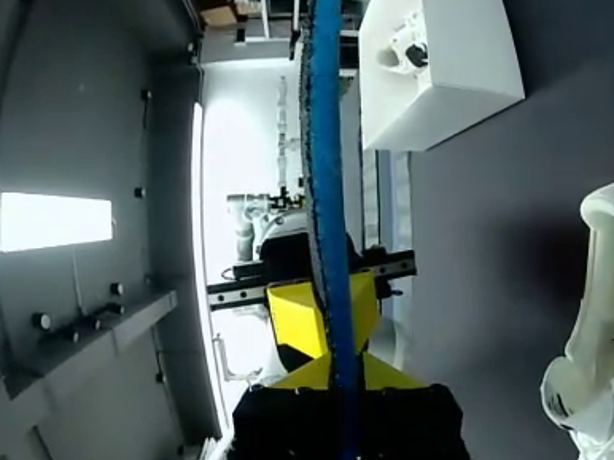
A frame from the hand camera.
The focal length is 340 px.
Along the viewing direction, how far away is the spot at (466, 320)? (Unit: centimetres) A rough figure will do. 54 cm.
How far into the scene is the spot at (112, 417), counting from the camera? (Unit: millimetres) It's roughly 3061 mm from the lens.
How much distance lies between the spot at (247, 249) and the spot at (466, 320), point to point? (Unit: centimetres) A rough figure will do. It's about 126 cm.
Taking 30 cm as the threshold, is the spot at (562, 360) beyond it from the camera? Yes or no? no
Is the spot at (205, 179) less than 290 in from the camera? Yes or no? yes
